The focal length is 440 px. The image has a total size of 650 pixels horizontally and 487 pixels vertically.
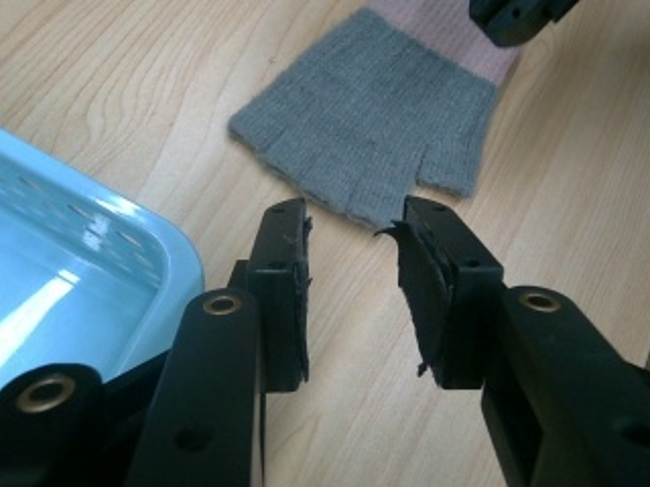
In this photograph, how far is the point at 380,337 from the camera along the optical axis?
0.630 feet

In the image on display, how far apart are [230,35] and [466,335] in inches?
8.11

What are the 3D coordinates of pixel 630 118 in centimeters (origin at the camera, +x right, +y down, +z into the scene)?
(18.0, -7.3, 25.7)

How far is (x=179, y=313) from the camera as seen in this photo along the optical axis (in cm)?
10.2

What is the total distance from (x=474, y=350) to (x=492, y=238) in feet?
0.476

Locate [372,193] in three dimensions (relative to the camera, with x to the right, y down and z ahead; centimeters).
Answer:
(2.2, -2.3, 20.6)

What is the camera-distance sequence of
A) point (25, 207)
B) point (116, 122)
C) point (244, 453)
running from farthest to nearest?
point (116, 122) → point (25, 207) → point (244, 453)

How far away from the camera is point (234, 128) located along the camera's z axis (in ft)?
0.672

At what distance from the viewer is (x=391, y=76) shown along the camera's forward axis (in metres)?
0.234

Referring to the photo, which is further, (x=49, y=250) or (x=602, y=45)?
(x=602, y=45)

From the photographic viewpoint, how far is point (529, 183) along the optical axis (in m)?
0.230

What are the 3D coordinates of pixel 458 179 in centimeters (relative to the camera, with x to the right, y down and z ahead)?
(6.7, -3.2, 22.0)

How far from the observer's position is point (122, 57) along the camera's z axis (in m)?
0.213

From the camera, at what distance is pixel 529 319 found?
0.071 metres

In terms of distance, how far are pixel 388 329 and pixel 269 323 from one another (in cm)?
11.9

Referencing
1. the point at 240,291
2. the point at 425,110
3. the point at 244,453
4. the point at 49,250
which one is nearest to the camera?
the point at 244,453

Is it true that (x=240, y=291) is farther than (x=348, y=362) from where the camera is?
No

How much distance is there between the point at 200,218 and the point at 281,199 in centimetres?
3.7

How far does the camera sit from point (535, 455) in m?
0.065

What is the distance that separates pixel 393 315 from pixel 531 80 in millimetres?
164

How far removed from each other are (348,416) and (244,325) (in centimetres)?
12.4

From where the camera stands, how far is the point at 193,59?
0.220 metres

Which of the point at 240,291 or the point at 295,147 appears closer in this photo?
the point at 240,291
